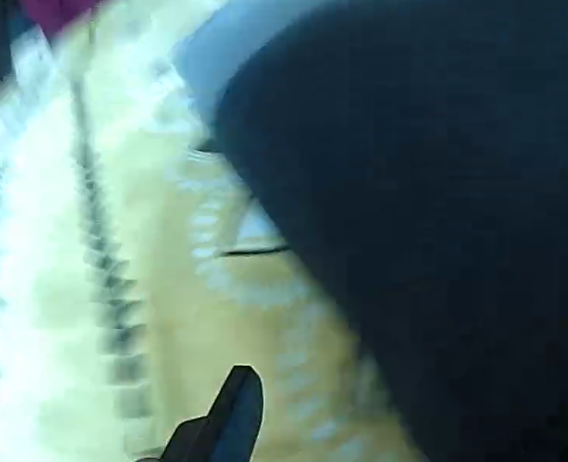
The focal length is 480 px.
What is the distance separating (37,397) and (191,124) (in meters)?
0.226

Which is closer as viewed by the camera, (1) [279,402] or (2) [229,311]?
(1) [279,402]

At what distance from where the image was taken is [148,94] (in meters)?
0.466

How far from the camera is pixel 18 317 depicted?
0.291 metres

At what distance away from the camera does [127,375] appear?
0.674 ft

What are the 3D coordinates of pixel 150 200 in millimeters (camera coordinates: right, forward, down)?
(-90, 312, -21)

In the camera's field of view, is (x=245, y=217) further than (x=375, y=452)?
Yes

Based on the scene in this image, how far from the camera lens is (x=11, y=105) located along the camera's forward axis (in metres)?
0.907

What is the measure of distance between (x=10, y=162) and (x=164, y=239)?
43.9 cm

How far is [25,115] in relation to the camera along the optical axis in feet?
2.432

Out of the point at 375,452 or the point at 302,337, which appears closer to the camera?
the point at 375,452

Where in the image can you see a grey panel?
(295, 3)

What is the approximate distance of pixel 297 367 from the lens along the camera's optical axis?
169mm

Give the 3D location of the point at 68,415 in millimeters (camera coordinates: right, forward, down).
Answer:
(-108, 204, 85)

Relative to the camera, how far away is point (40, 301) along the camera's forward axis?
0.290 m

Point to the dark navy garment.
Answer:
(528, 204)

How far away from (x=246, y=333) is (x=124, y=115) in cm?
34.2

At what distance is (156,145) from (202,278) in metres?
0.177

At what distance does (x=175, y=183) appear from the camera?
31.0 cm
